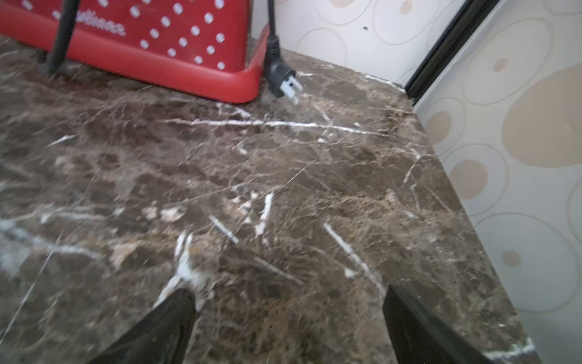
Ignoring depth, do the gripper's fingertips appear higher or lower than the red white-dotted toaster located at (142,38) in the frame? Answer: lower
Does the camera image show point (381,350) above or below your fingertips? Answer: below
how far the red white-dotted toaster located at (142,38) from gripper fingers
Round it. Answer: 23 cm
